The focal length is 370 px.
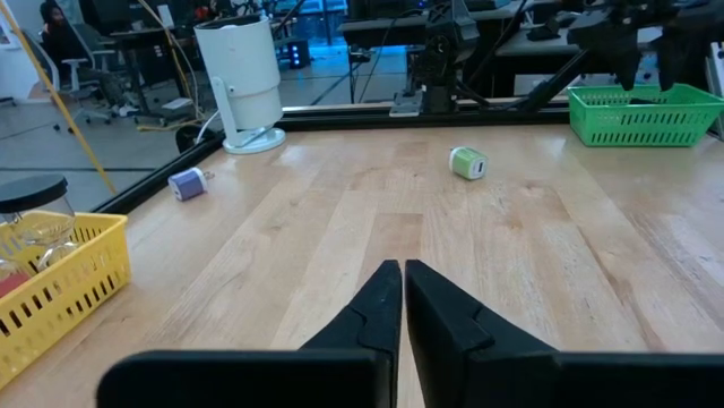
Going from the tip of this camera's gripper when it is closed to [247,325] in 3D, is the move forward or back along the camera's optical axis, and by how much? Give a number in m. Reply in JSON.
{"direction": "forward", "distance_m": 0.151}

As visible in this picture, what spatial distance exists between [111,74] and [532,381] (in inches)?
186.06

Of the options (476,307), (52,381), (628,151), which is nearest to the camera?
(476,307)

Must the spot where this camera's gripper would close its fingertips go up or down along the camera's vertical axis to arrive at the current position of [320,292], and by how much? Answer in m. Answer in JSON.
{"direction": "down", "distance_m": 0.047}

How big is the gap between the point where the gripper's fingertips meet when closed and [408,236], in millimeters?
235

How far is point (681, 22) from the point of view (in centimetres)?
37.8

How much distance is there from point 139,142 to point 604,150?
386.2 centimetres

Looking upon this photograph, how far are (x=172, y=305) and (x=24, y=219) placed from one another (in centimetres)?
11.4

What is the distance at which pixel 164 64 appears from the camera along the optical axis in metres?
3.813

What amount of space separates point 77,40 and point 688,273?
482.9 centimetres

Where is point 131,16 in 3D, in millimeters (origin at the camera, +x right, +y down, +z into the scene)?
(-2224, -1824, 3460)

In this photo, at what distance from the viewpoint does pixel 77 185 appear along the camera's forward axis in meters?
2.666

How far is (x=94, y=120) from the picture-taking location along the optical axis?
4.145m

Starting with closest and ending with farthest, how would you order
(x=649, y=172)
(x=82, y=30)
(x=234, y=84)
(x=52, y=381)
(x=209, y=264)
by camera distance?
(x=52, y=381), (x=209, y=264), (x=649, y=172), (x=234, y=84), (x=82, y=30)

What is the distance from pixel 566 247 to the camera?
307mm

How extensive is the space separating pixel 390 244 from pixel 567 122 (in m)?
0.409

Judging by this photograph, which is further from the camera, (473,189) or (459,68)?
(459,68)

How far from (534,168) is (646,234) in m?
0.154

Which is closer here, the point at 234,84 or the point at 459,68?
the point at 234,84

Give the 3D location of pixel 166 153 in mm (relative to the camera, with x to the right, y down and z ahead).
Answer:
(-1686, -461, 3103)

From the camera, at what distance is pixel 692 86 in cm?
48.4

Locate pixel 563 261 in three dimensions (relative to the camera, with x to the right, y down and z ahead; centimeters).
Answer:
(16.0, 4.3, 29.3)

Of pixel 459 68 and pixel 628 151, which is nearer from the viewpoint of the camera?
pixel 628 151

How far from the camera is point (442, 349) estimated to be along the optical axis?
0.069 meters

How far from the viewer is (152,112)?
3749 mm

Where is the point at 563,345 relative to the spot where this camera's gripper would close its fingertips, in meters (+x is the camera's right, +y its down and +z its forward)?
(0.112, 0.065, 0.114)

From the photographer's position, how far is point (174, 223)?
1.310 ft
